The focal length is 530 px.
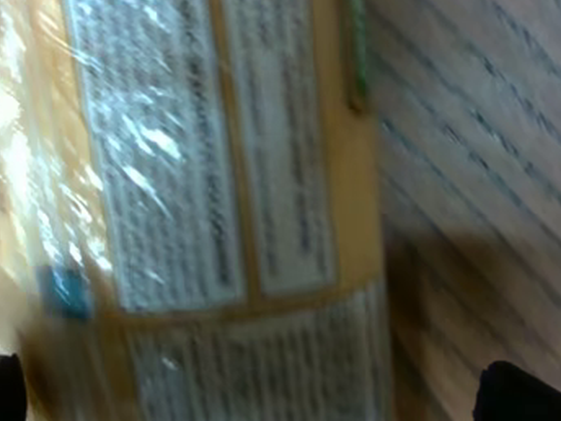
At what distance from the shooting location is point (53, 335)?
0.270 feet

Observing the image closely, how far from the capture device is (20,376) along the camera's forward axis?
0.305 feet

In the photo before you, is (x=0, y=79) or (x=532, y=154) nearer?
(x=0, y=79)

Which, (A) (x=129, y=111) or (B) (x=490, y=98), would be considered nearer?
(A) (x=129, y=111)

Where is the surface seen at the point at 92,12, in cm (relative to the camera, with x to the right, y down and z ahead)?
(-2.4, -2.5, 6.5)

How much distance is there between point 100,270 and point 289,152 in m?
0.03

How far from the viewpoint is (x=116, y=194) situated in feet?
0.23

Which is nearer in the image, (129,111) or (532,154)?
(129,111)

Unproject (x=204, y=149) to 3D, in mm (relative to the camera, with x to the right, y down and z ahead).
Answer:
(-10, -8, 68)

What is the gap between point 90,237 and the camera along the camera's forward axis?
74 mm

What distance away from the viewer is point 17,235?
80 millimetres

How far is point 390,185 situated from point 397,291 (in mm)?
22

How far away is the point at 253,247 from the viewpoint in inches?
2.84

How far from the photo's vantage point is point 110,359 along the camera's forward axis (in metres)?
0.08

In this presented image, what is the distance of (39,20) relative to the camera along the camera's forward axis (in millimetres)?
67

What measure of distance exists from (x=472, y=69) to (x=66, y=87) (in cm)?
7.1

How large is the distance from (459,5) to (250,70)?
0.05m

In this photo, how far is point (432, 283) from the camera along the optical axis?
0.11m

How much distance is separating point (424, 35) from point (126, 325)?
72mm

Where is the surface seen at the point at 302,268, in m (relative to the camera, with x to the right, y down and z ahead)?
(0.003, 0.008, 0.075)

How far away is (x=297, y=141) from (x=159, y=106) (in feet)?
0.06
